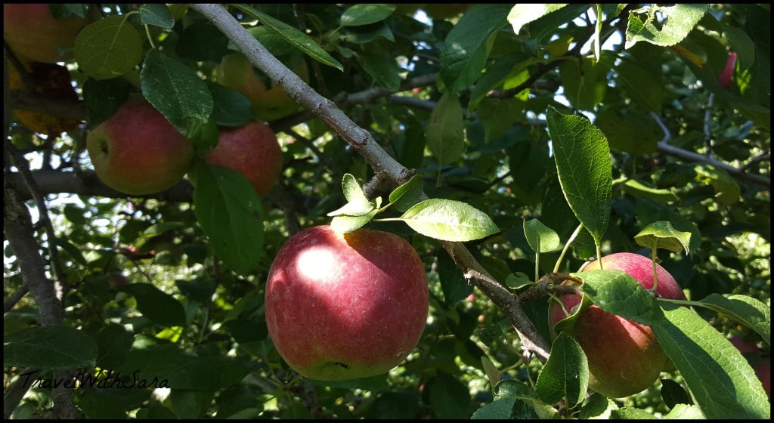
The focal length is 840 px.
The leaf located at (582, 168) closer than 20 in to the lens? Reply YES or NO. YES.
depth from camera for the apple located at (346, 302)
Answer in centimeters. 39.9 cm.
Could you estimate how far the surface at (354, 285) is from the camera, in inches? 15.7 in.
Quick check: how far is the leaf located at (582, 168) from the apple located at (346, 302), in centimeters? 12.6 cm.
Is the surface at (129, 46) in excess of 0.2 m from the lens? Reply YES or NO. YES.
